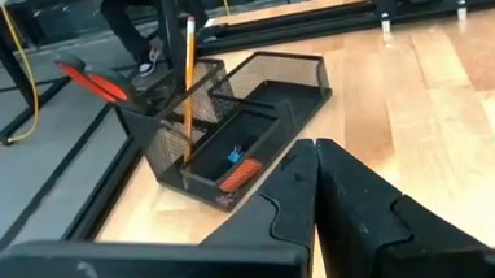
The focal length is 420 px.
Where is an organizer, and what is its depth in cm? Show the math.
Position in the image: (252, 104)
Edge pixels: (156, 175), (323, 61)
Apparent size = √((323 - 156)² + (175 - 61)²) = 202 px
Actual size ≈ 22.2 cm
Depth = focal length × actual size / apparent size = 420 × 22.2 / 202 = 46.2 cm
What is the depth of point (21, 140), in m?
2.422
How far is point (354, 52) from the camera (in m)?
0.591
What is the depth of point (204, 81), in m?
0.433
